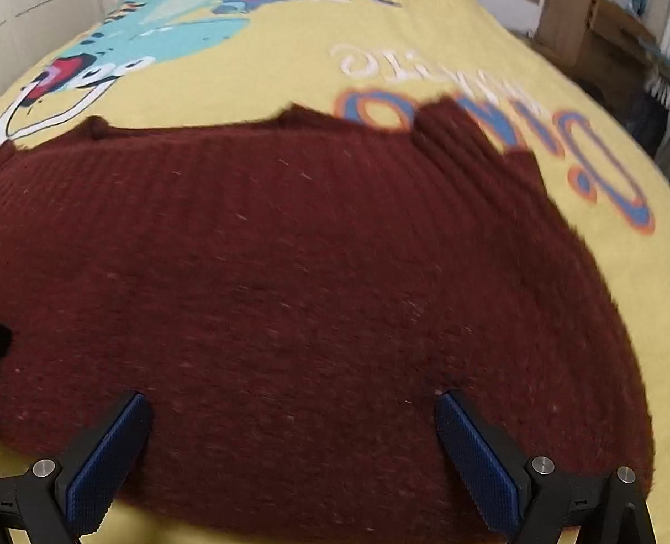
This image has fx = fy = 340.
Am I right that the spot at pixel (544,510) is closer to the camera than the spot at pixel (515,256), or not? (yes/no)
yes
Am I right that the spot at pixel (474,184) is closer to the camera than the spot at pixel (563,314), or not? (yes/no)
no
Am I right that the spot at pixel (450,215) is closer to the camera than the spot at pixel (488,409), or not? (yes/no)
no
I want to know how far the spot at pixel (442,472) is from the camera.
10.1 centimeters
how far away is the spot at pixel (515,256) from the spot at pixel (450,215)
3.8 centimeters
